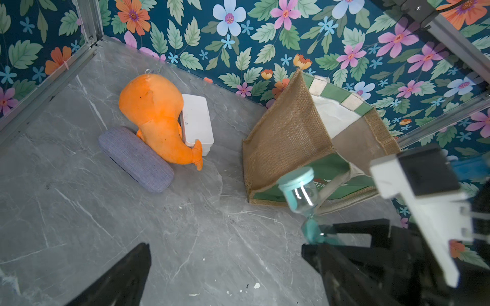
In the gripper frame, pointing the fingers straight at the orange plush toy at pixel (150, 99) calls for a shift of 17.0 cm to the left and 2.6 cm up.
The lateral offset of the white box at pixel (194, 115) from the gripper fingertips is 10.1 cm to the left.
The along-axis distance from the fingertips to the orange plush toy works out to 28.6 cm.
